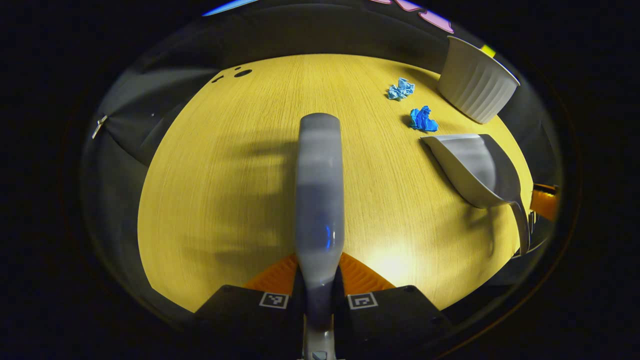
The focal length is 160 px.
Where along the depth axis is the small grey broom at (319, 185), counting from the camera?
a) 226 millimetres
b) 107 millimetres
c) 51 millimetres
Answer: b
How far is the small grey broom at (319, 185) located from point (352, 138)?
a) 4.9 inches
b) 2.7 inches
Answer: a
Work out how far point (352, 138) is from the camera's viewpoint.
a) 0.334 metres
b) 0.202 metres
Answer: b
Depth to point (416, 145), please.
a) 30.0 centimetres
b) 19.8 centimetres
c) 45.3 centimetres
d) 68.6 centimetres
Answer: b
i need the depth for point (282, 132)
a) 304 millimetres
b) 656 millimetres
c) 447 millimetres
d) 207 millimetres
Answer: d
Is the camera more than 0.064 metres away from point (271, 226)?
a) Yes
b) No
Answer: a
